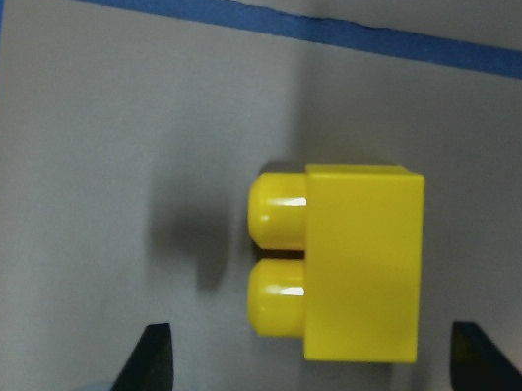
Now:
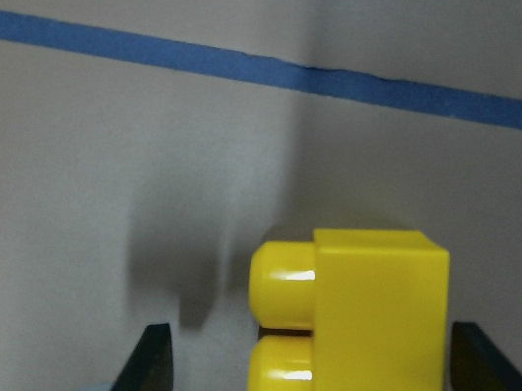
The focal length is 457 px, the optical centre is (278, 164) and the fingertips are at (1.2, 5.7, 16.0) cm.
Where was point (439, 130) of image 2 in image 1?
[418, 74]
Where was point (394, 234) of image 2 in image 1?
[377, 167]
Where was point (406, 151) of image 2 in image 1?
[389, 93]
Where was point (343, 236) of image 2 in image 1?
[331, 168]
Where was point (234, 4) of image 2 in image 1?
out of view
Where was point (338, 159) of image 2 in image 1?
[328, 101]
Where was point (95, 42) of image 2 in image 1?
out of view
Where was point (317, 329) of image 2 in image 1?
[307, 248]
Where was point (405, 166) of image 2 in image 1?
[388, 108]
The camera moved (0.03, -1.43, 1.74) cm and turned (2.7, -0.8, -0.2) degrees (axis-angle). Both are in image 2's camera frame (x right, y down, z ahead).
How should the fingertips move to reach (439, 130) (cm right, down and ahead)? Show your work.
Same point in image 1: (418, 74)
Lens distortion: small
Corrected for the turn = (418, 74) rotated by (-2.7, 0.8, 0.2) degrees = (424, 96)
Shift in y = 96 - 130 = -34 px
Pixels from centre = 96 - 164 = -68 px
Depth = (focal length * move down - pixels from centre * move ahead) / shift = (457 * (-1.43) - (-68) * 1.74) / (-34) = (-653.51 - (-118.32)) / (-34) = -535.19 / (-34) = 15.7 cm
Right of the camera = (x - centre x) * depth / focal length = (439 - 278) * 15.7 / 457 = 5.5 cm
Down from the camera = (y - centre y) * depth / focal length = (130 - 164) * 15.7 / 457 = -1.2 cm
From the fingertips = (right, down, depth) - fingertips = (5.5, -1.2, 15.7) - (1.2, 5.7, 16.0) = (4.3, -6.9, -0.3) cm
Between the fingers? no
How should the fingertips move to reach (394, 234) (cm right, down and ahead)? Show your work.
Same point in image 1: (377, 167)
Lens distortion: small
Corrected for the turn = (377, 167) rotated by (-2.7, 0.8, 0.2) degrees = (384, 189)
Shift in y = 189 - 234 = -45 px
Pixels from centre = 189 - 164 = 25 px
Depth = (focal length * move down - pixels from centre * move ahead) / shift = (457 * (-1.43) - 25 * 1.74) / (-45) = (-653.51 - 43.5) / (-45) = -697.01 / (-45) = 15.5 cm
Right of the camera = (x - centre x) * depth / focal length = (394 - 278) * 15.5 / 457 = 3.9 cm
Down from the camera = (y - centre y) * depth / focal length = (234 - 164) * 15.5 / 457 = 2.4 cm
From the fingertips = (right, down, depth) - fingertips = (3.9, 2.4, 15.5) - (1.2, 5.7, 16.0) = (2.7, -3.3, -0.5) cm
Between the fingers? no
